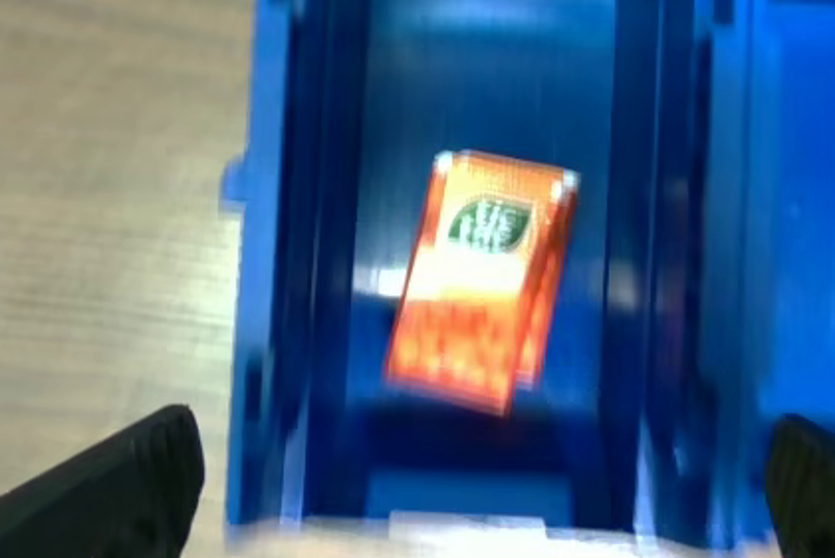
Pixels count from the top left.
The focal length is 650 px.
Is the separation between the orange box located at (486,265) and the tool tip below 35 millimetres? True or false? False
